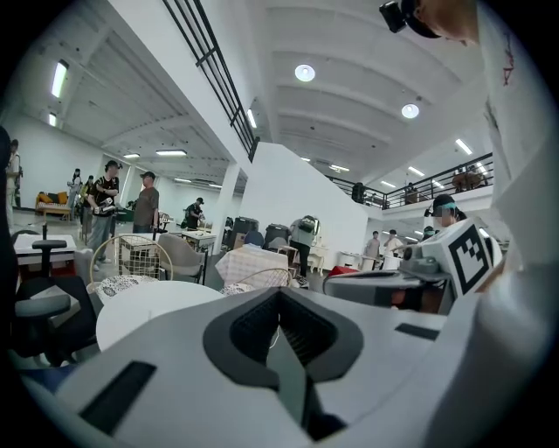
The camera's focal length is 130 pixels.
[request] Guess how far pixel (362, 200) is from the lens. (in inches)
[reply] about 209.3 in
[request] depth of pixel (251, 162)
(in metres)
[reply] about 4.026 m
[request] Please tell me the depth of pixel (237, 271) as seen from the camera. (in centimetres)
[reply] about 127.1 cm
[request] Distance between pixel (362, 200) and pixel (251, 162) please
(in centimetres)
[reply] about 492.3 cm
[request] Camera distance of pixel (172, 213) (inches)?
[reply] about 213.3 in
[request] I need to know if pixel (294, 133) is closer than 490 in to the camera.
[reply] yes
